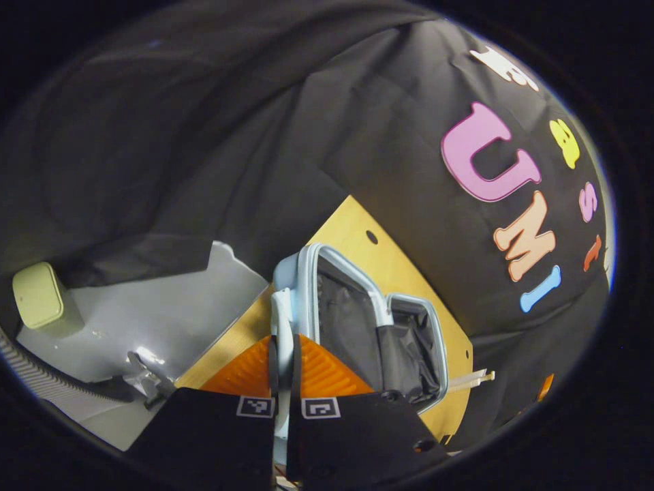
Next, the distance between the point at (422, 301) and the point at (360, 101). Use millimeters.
654 mm.

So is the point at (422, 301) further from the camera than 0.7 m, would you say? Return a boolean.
False

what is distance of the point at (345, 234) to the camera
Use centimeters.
56.5 cm.

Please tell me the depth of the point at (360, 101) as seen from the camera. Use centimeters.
53.0 cm.

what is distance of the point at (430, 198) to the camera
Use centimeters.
63.2 cm.

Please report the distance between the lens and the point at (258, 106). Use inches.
18.0 in.

